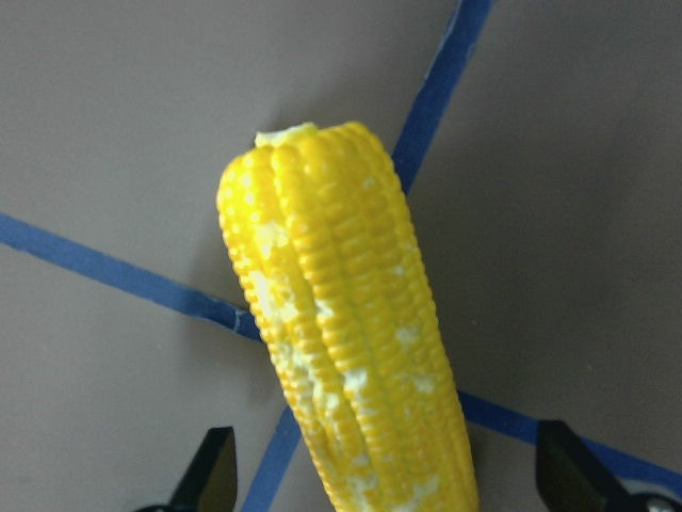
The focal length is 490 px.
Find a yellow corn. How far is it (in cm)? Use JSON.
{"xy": [318, 232], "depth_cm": 11.5}
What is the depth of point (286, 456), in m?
0.185
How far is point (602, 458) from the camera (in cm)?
18.5
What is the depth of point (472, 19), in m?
0.151
